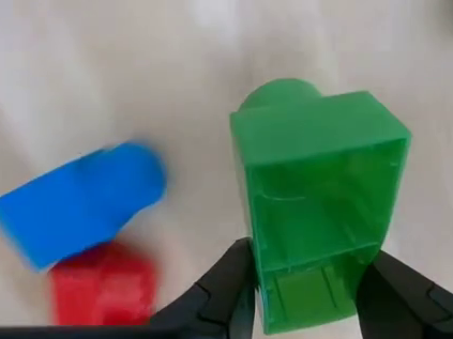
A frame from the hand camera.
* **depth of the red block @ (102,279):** 14.2 cm.
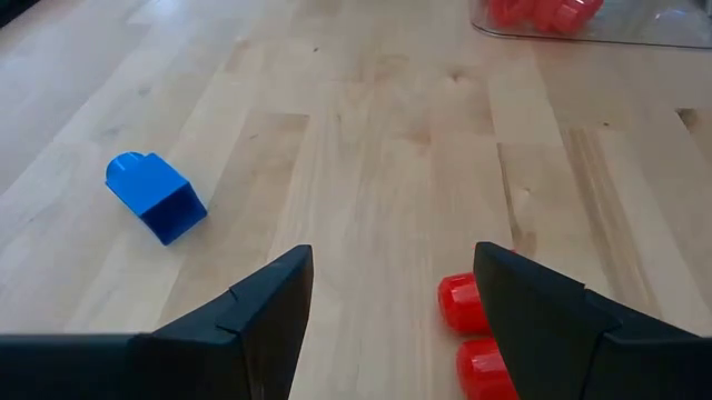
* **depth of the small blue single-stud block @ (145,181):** 20.2 cm.
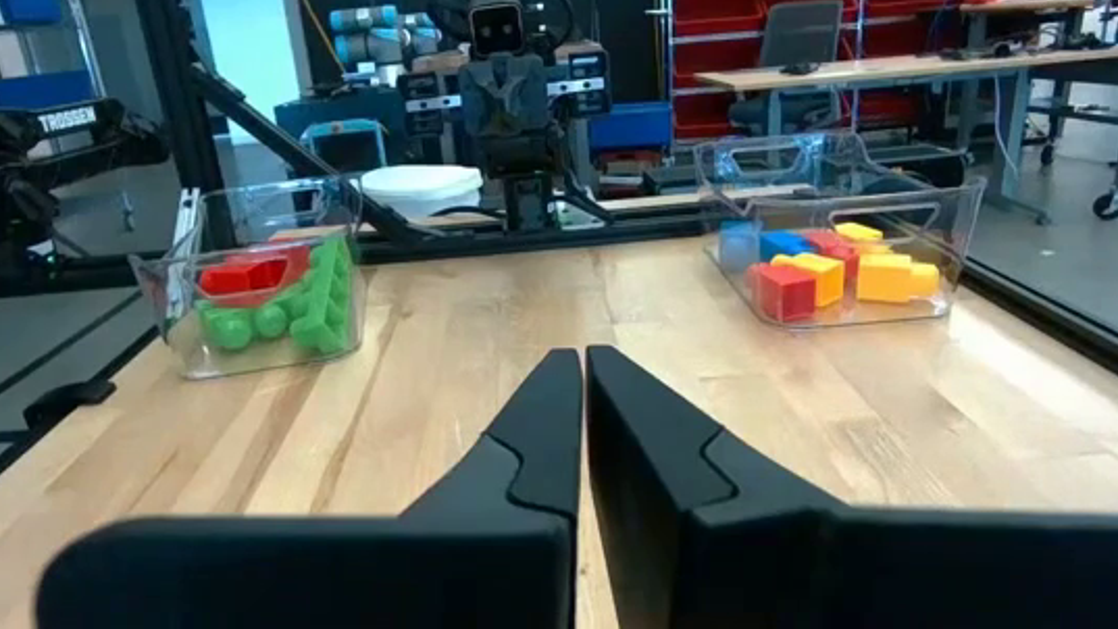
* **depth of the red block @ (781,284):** 52.8 cm.
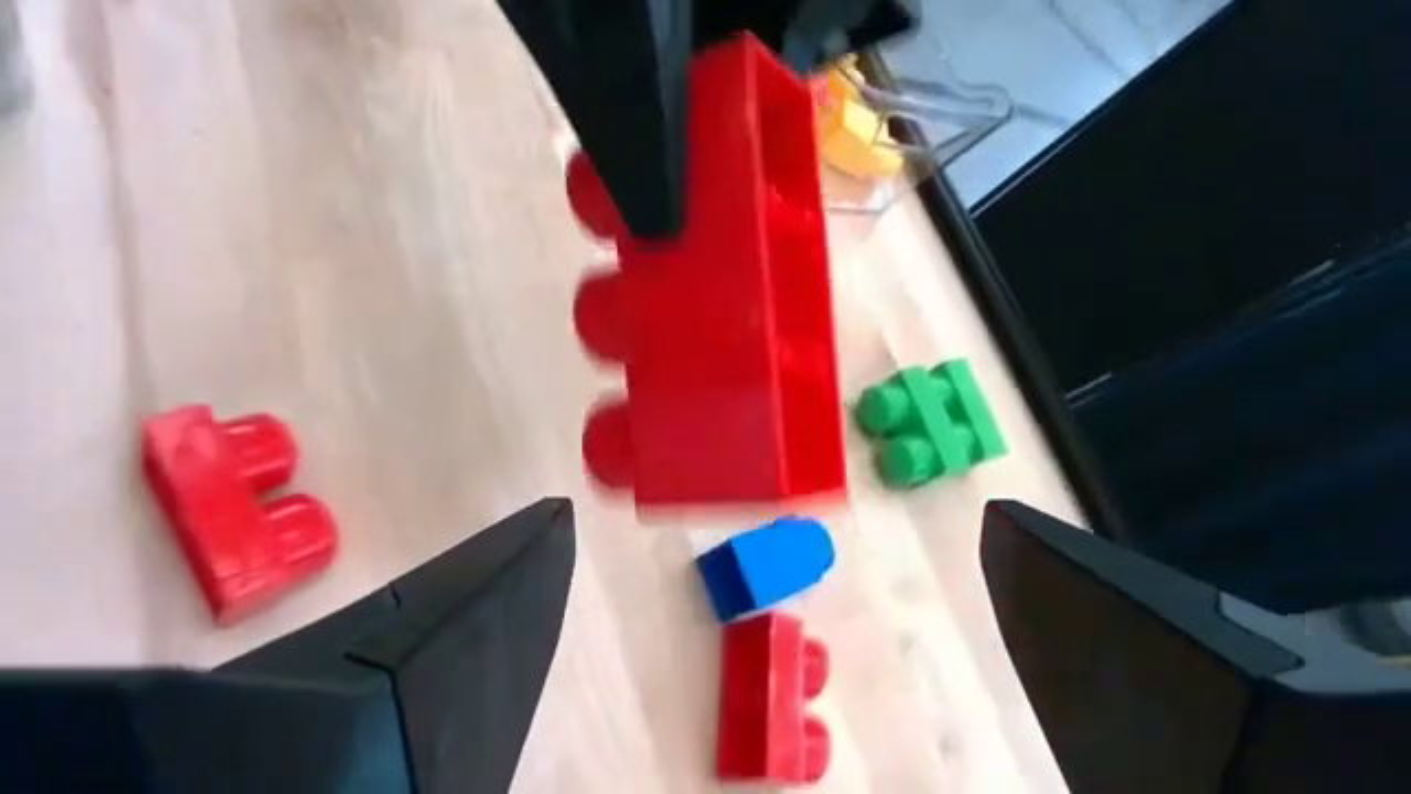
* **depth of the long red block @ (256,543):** 21.4 cm.
